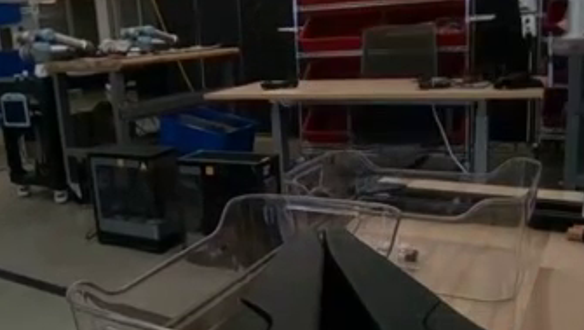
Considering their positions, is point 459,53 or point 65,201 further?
point 65,201

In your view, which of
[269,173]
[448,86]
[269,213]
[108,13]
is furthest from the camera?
[108,13]

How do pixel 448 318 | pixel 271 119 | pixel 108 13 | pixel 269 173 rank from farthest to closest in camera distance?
pixel 108 13 → pixel 271 119 → pixel 269 173 → pixel 448 318

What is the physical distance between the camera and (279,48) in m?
4.302

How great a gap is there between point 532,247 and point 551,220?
0.231ft

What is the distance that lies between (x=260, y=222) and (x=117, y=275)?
7.450 ft

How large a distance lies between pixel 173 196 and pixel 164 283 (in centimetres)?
245.3

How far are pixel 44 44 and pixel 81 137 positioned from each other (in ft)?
2.447

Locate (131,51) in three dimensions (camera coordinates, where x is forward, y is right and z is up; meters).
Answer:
(4.129, -1.196, 0.842)

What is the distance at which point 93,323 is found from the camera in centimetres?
44.0

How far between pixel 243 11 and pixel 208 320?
4175 millimetres

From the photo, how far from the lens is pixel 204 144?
356.0 centimetres

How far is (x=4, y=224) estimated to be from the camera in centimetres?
350.8

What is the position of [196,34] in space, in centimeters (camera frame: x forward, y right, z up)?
(472.9, -81.7, 110.7)

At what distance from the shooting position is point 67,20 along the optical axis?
17.304 feet

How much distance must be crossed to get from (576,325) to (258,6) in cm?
414.9

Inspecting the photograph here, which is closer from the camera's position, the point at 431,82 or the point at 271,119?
the point at 431,82

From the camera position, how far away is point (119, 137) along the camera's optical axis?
3.664 meters

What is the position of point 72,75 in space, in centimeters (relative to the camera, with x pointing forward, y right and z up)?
(379.3, -151.1, 61.1)

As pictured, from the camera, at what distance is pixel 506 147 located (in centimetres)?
341.3

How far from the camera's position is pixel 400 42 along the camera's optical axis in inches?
138.80

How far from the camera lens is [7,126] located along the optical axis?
13.363 ft
